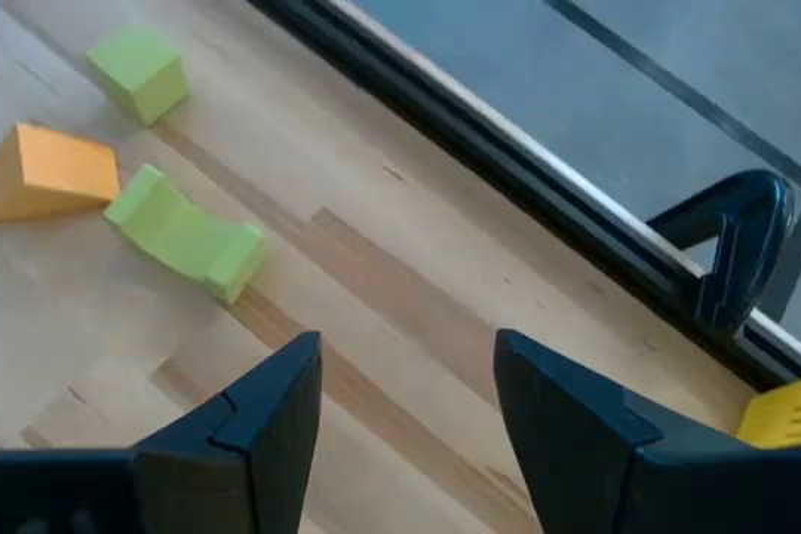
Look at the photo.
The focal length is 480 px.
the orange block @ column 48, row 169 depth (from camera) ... 20.4 centimeters
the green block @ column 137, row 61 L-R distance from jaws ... 11.8 centimeters to the left
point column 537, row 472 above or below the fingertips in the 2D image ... below
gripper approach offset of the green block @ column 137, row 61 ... 14.4 centimeters
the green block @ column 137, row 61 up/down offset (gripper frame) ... 6.8 centimeters up
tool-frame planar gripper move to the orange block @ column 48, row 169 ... 14.8 centimeters to the left / 2.4 centimeters up
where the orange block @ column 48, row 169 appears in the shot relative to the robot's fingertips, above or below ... above
